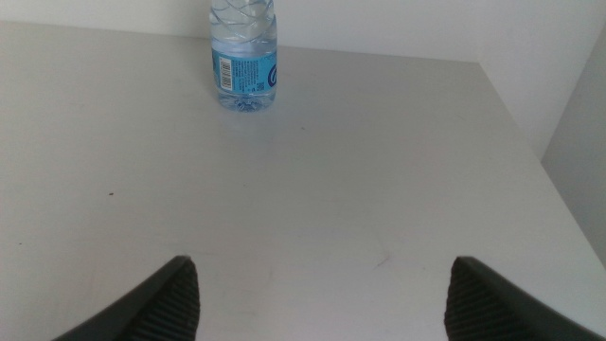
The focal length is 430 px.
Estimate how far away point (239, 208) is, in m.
0.337
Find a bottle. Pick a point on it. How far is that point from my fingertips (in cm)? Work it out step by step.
Where the fingertips would meet: pixel (323, 288), depth ≈ 11.9 cm
Bottle: pixel (242, 18), depth ≈ 40.6 cm
Ahead = object depth - fingertip depth = 40.6 - 11.9 = 28.7 cm
Right of the fingertips ≈ -5.8 cm
Down from the fingertips ≈ -17.8 cm
Total distance = √(ahead² + right² + down²) = √(28.7² + (-5.8)² + (-17.8)²) = 34.3 cm
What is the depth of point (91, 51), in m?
0.572
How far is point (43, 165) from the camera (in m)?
0.366
